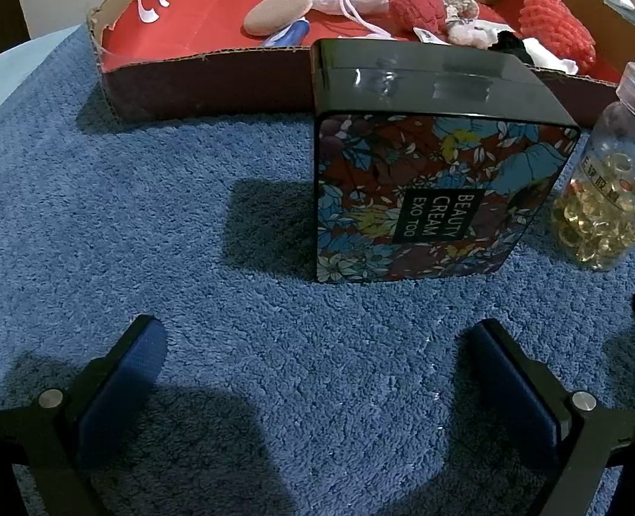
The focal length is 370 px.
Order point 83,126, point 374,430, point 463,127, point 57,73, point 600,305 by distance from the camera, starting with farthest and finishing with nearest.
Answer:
point 57,73 → point 83,126 → point 600,305 → point 374,430 → point 463,127

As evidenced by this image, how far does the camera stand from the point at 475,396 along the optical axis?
98 mm

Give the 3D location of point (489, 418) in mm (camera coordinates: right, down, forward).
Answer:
(51, 49, 94)

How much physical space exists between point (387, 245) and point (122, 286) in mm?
89

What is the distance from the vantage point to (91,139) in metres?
0.161

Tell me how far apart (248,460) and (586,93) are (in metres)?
0.227

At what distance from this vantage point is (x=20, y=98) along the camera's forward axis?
20.1cm

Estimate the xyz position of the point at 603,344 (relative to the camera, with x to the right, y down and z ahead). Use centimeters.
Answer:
(10.6, 3.6, 10.4)

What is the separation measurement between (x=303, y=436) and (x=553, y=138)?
100mm

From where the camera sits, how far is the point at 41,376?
0.092m

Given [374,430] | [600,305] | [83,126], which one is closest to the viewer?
[374,430]

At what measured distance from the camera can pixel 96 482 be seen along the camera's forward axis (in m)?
0.077

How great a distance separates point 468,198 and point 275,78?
4.04 inches

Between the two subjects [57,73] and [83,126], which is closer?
[83,126]

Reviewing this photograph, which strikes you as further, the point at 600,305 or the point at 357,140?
the point at 600,305

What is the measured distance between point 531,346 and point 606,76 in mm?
247

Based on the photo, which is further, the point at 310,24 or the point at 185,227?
the point at 310,24

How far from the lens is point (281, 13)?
8.49 inches

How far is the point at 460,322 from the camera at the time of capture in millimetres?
112

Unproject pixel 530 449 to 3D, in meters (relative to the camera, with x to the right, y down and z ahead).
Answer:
(0.049, 0.047, 0.067)

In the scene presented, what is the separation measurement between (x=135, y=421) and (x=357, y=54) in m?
0.119

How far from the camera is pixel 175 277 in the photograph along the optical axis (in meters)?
0.118

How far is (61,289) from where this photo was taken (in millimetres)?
112
